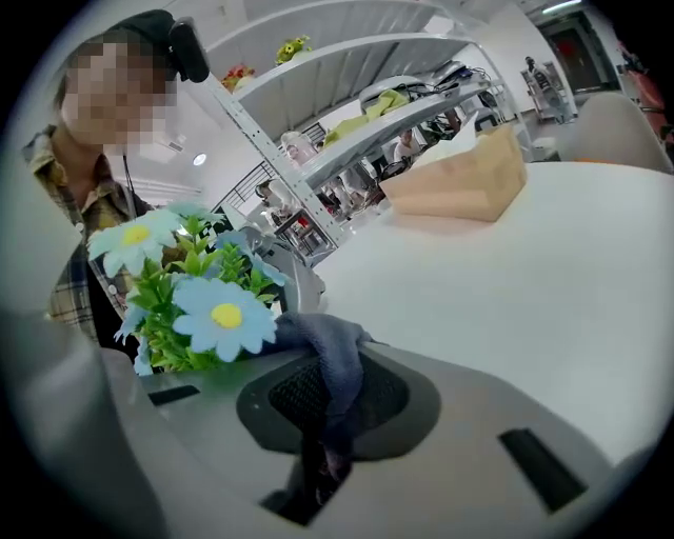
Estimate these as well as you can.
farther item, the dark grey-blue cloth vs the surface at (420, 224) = surface at (420, 224)
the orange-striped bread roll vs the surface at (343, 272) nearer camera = Not found.
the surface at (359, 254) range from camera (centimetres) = 32.5
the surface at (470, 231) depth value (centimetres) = 15.5
